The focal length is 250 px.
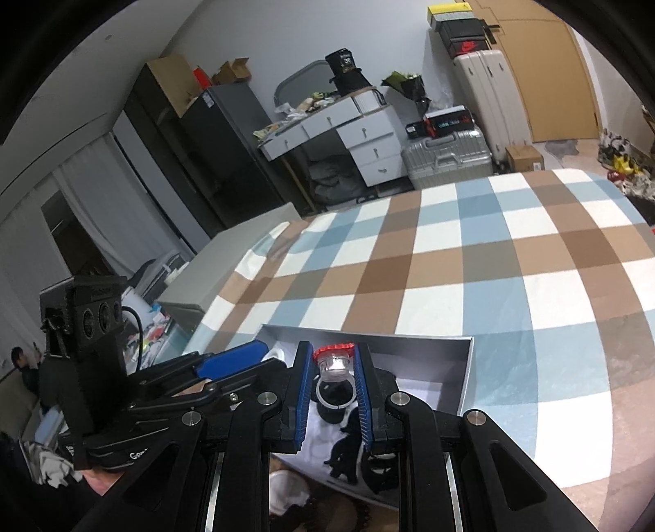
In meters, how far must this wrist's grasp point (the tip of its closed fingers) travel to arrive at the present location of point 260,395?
0.057

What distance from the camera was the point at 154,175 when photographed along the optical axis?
221.8 cm

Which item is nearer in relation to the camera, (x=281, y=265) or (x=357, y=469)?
(x=357, y=469)

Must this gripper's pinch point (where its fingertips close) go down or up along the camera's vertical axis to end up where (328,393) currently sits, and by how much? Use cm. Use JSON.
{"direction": "down", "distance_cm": 3.9}

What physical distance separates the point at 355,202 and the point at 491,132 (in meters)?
1.074

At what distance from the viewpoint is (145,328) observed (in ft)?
3.099

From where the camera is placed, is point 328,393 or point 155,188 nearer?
point 328,393

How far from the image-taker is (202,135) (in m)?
1.654

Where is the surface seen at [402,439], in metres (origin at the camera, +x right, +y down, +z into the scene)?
(0.021, 0.047, 0.064)

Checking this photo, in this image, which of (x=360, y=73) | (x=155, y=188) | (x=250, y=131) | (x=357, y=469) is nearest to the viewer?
(x=357, y=469)

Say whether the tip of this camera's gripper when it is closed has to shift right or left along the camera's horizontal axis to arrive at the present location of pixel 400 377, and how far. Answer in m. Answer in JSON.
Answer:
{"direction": "right", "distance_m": 0.052}

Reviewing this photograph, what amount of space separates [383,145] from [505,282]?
4.869 ft

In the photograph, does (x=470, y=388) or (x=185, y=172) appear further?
(x=185, y=172)

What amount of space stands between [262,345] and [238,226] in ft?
2.182

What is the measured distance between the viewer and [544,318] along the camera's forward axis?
0.155 metres

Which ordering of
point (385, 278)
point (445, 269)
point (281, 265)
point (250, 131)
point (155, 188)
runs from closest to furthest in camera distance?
1. point (445, 269)
2. point (385, 278)
3. point (281, 265)
4. point (250, 131)
5. point (155, 188)

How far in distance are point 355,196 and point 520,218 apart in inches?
64.44

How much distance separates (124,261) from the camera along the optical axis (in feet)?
7.713

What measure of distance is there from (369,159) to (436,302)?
1523mm

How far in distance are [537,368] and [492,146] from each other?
4.826 feet

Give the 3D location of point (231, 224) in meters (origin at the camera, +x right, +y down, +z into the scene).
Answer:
(-1.066, -0.616, 2.417)

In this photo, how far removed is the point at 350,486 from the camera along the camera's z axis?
0.437 feet

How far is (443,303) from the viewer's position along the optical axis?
22.8 cm

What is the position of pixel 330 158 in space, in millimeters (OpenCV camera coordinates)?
(-27, -1009, 1859)

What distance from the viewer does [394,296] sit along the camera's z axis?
0.269 m

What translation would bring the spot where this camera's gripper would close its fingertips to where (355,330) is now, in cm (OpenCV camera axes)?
(2.1, 1.1, 13.1)

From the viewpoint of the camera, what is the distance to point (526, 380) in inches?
5.22
